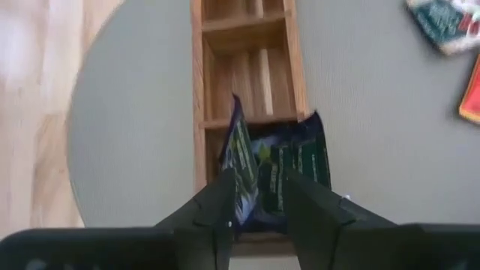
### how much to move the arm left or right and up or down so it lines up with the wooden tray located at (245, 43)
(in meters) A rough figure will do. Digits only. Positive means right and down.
0.00, -0.06

